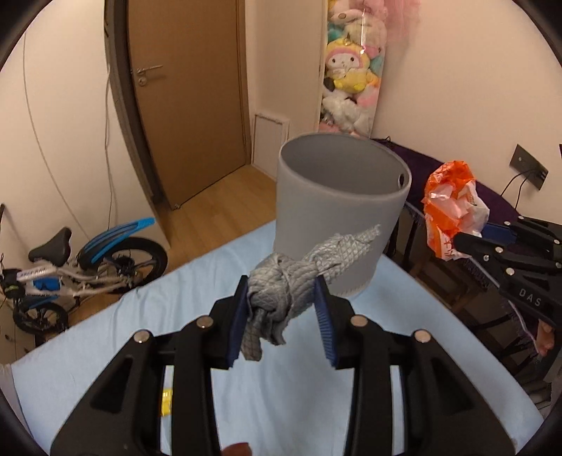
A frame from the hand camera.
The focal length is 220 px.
Is it more than 15 centimetres from the camera to pixel (297, 215)? Answer: yes
Is it more than 10 centimetres from the camera to pixel (254, 408)? Answer: yes
Is it more than 20 centimetres from the camera to pixel (124, 306)? Answer: yes
Is it more than 300 centimetres from the camera to pixel (239, 186)? Answer: no
Is it more than 80 centimetres from the camera to pixel (252, 192)? Answer: yes
Is it more than 7 centimetres from the camera to pixel (459, 184)? Answer: yes
